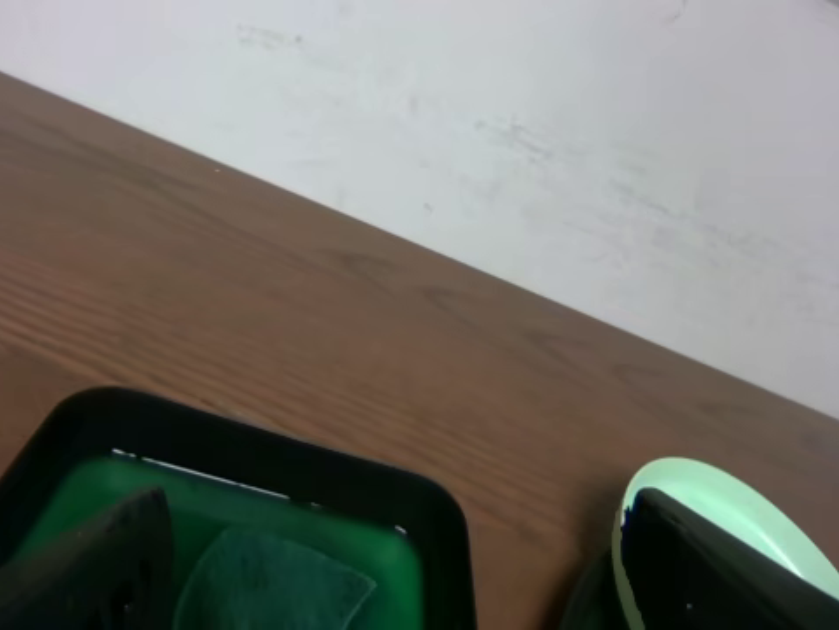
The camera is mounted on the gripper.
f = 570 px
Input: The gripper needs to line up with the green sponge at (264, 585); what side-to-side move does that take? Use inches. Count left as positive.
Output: +2.0
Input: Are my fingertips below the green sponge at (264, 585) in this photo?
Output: no
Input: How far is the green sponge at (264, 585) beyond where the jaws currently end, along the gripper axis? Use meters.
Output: 0.080
